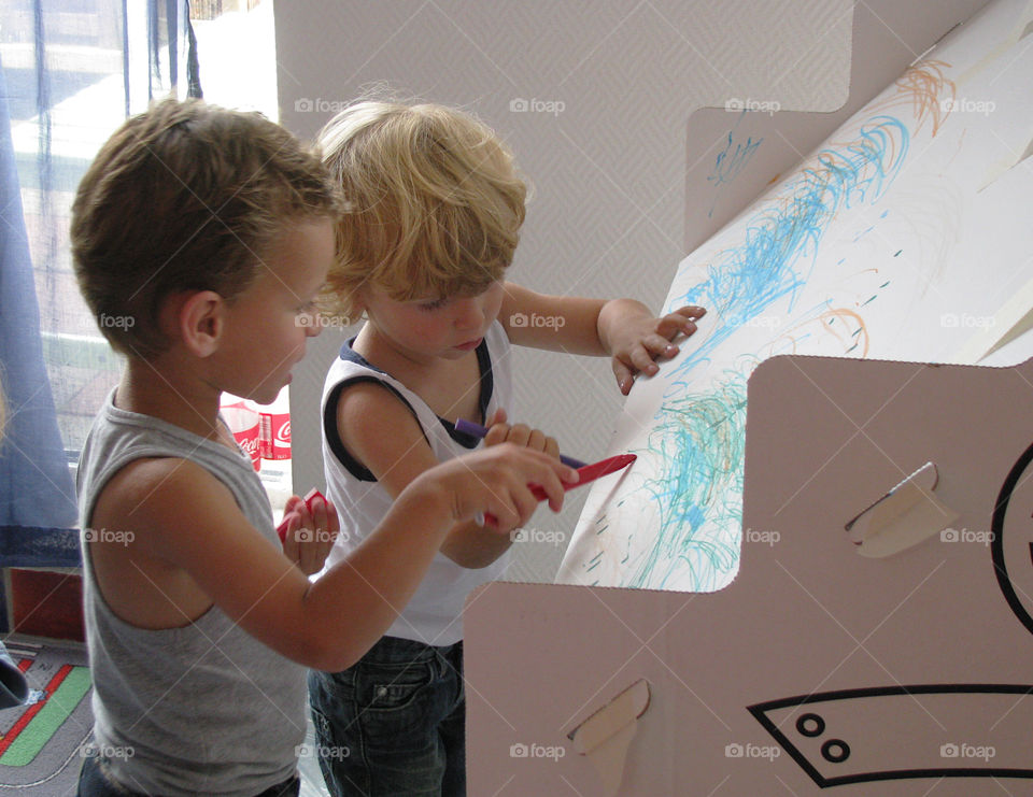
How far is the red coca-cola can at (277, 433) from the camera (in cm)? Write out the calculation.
Edges: (275, 413), (276, 460)
True span: about 10.0 cm
Apparent span = sqrt((276 - 275)^2 + (460 - 413)^2) = 47 px
Focal length: about 930 px
Distance = focal length * true span / apparent span = 930 * 10.0 / 47 = 197.9 cm
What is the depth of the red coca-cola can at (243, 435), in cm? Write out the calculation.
Edges: (221, 398), (260, 469)
True span: about 16.9 cm
Apparent span = sqrt((260 - 221)^2 + (469 - 398)^2) = 81 px
Distance = focal length * true span / apparent span = 930 * 16.9 / 81 = 194.0 cm
